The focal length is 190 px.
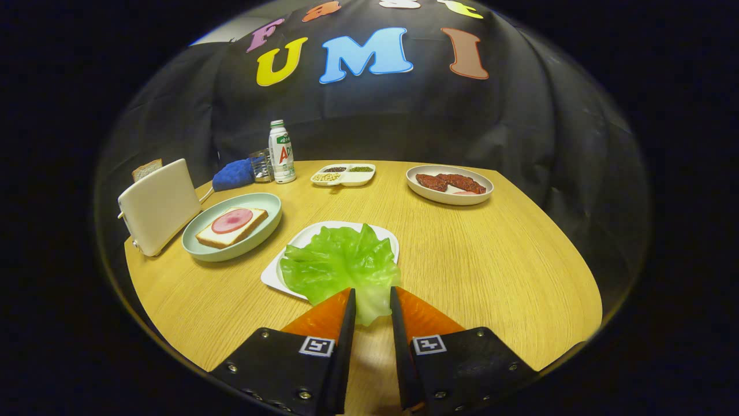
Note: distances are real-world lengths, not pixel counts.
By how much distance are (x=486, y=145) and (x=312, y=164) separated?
659 mm

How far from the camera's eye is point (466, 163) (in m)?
0.601

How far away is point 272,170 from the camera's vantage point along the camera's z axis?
20.27 inches

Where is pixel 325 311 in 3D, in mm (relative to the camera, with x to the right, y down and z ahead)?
(-32, 72, 105)

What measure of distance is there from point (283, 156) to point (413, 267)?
1.536 ft

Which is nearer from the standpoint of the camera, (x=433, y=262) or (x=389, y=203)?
(x=433, y=262)

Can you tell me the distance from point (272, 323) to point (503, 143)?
786 mm

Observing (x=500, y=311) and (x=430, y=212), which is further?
(x=430, y=212)

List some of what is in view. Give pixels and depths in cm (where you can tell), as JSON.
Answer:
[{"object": "round wooden table", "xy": [491, 259], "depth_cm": 20.6}, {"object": "white bottle", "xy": [281, 153], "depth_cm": 45.0}, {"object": "leafy greens", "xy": [340, 262], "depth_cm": 17.1}, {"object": "pale green plate", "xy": [199, 250]}, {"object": "white square tray", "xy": [312, 233]}, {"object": "cream toaster", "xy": [159, 205]}]

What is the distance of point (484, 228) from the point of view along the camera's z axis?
27.5cm

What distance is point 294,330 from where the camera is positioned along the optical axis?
78 mm

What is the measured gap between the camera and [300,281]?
0.518 feet

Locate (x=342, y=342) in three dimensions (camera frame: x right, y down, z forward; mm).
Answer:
(-17, 73, 74)

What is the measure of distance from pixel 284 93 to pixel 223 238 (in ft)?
2.472

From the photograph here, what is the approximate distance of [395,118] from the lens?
563mm

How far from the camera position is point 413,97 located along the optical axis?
0.502 m

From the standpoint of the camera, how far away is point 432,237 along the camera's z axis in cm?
26.1

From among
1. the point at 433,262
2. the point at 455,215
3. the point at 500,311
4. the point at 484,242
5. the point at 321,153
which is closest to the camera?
the point at 500,311
